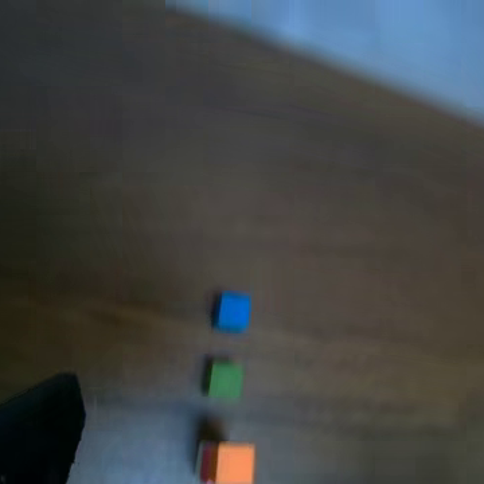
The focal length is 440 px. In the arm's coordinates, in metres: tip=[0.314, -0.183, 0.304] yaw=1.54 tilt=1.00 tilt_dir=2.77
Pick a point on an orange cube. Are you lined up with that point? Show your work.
Orange cube: at (227, 463)
Where the gripper would land if lowered vertically: (131, 432)
Gap right in the picture ≈ 0.063 m
Gap up in the picture ≈ -0.018 m
Picture right, in the arm's axes = (cos(yaw), sin(yaw)) = (cos(1.54), sin(1.54)) = (0.031, 1.000)
Picture up, in the arm's axes = (-sin(yaw), cos(yaw)) = (-1.000, 0.031)
Move = gap right · picture right + gap up · picture up = 0.063 · (0.031, 1.000) + (-0.018) · (-1.000, 0.031) = (0.020, 0.062) m
Goal = tip + move = (0.314, -0.183) + (0.020, 0.062) = (0.334, -0.121) m
Length of the move = √(0.020² + 0.062²) = 0.065 m
Lined up (within 0.02 m)? 0.065 ≥ 0.02, so no
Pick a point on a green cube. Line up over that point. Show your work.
Green cube: at (222, 379)
Where the gripper would land if lowered vertically: (131, 432)
Gap right in the picture ≈ 0.065 m
Gap up in the picture ≈ 0.045 m
Picture right, in the arm's axes = (cos(yaw), sin(yaw)) = (cos(1.54), sin(1.54)) = (0.031, 1.000)
Picture up, in the arm's axes = (-sin(yaw), cos(yaw)) = (-1.000, 0.031)
Move = gap right · picture right + gap up · picture up = 0.065 · (0.031, 1.000) + 0.045 · (-1.000, 0.031) = (-0.043, 0.066) m
Goal = tip + move = (0.314, -0.183) + (-0.043, 0.066) = (0.271, -0.117) m
Length of the move = √((-0.043)² + 0.066²) = 0.079 m
Lined up already (within 0.02 m)? 0.079 ≥ 0.02, so no
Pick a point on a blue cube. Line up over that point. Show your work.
Blue cube: at (233, 312)
Where the gripper would land if lowered vertically: (131, 432)
Gap right in the picture ≈ 0.068 m
Gap up in the picture ≈ 0.105 m
Picture right, in the arm's axes = (cos(yaw), sin(yaw)) = (cos(1.54), sin(1.54)) = (0.031, 1.000)
Picture up, in the arm's axes = (-sin(yaw), cos(yaw)) = (-1.000, 0.031)
Move = gap right · picture right + gap up · picture up = 0.068 · (0.031, 1.000) + 0.105 · (-1.000, 0.031) = (-0.103, 0.071) m
Goal = tip + move = (0.314, -0.183) + (-0.103, 0.071) = (0.211, -0.112) m
Length of the move = √((-0.103)² + 0.071²) = 0.125 m
Lined up already (within 0.02 m)? 0.125 ≥ 0.02, so no
